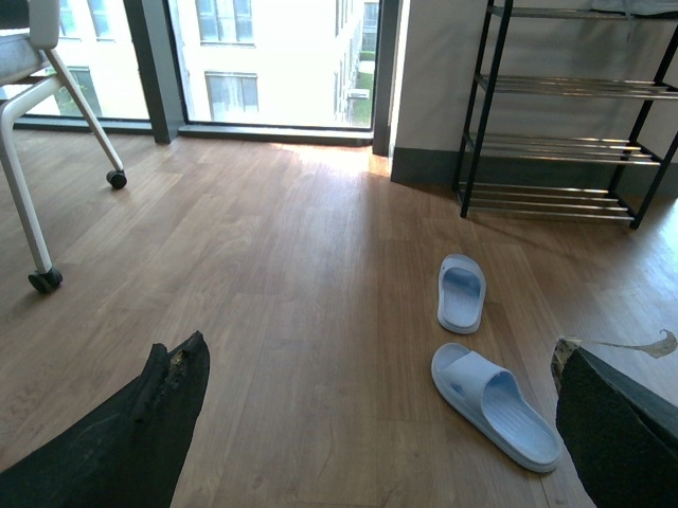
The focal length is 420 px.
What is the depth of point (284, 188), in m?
1.36
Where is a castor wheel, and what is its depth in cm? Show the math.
Pixel: (46, 283)
Endpoints: (36, 288), (55, 269)
Apparent span = sqrt((55 - 36)**2 + (288 - 269)**2) = 27 px
Actual span ~ 5.4 cm
Depth = focal length * actual span / apparent span = 420 * 5.4 / 27 = 84.0 cm
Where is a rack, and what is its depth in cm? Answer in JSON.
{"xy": [608, 153], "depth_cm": 124.5}
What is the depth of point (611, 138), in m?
1.27
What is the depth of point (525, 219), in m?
1.21
